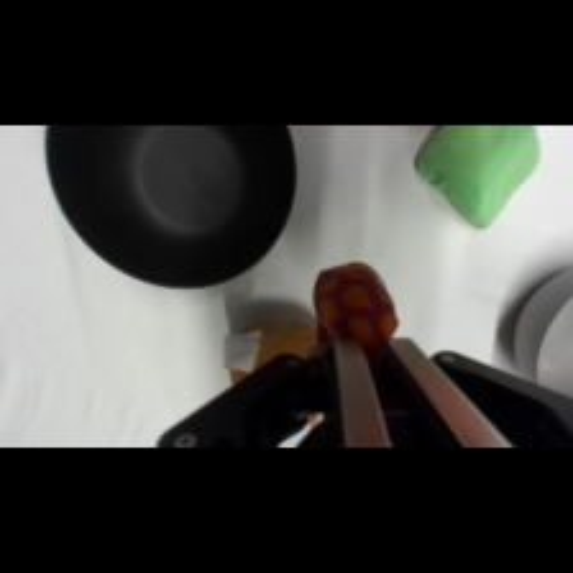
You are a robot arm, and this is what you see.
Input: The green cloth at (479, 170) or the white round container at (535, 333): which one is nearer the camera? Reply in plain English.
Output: Looks like the green cloth.
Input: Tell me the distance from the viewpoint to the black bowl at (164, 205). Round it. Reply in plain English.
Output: About 11 inches from the camera.
